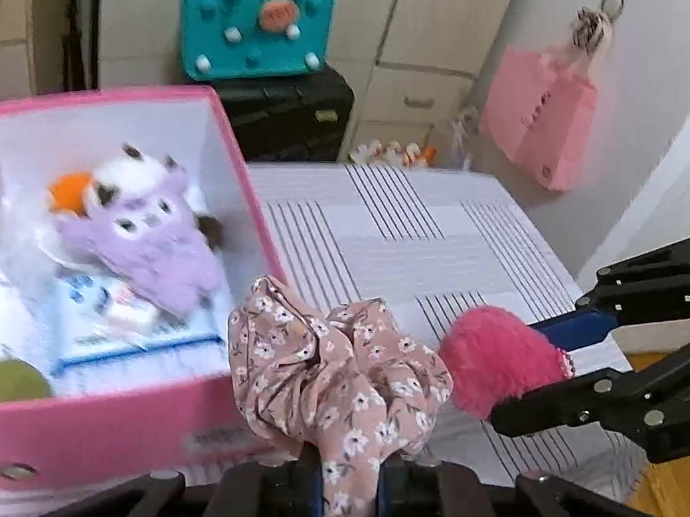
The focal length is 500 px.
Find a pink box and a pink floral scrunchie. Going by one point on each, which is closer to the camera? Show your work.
Pink box: pixel (61, 441), depth ~ 21.1 cm
Pink floral scrunchie: pixel (345, 383), depth ~ 12.8 cm
Depths: 12.8 < 21.1
Closer to the camera: pink floral scrunchie
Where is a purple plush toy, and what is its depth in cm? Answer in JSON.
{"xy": [142, 233], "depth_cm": 30.3}
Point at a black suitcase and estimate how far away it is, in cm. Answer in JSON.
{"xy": [279, 117], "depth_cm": 92.9}
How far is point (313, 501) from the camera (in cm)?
9.7
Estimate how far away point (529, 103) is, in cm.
102.9
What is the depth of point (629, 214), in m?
0.908
